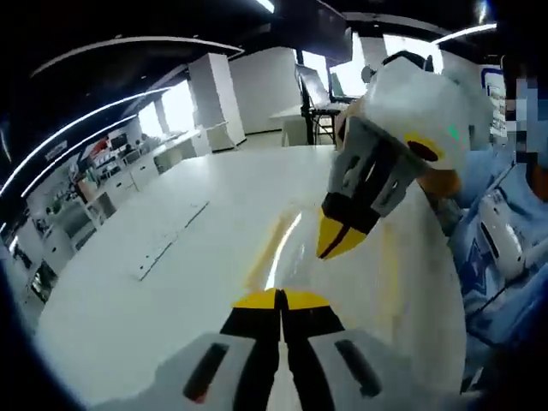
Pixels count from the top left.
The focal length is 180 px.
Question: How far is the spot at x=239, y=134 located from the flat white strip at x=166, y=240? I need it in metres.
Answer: about 4.486 m

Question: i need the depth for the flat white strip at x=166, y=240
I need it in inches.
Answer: about 14.7 in

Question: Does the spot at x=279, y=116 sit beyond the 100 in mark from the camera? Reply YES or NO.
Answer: NO

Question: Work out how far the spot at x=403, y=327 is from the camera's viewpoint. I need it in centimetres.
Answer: about 14.1 cm

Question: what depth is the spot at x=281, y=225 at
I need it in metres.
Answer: about 0.350 m

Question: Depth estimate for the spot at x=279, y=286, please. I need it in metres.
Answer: about 0.239 m

